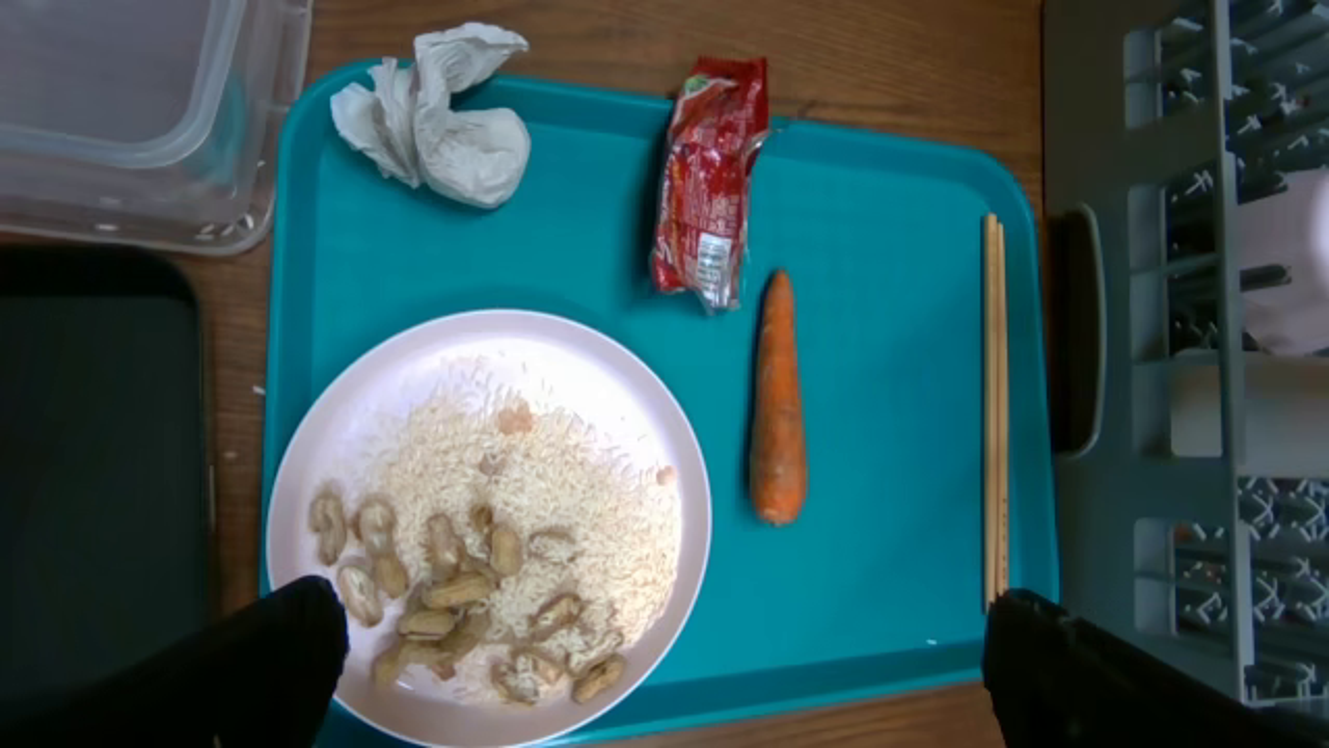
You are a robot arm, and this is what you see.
| the red crinkled snack wrapper span | 12 centimeters |
